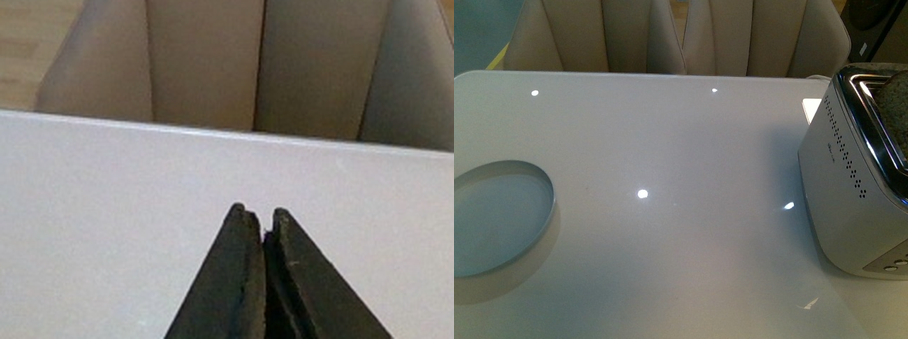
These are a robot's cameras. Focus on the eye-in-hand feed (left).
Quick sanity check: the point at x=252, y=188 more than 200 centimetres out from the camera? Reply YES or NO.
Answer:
NO
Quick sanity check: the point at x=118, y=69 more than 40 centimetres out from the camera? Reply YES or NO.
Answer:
YES
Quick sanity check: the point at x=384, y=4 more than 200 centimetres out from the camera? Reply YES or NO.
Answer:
NO
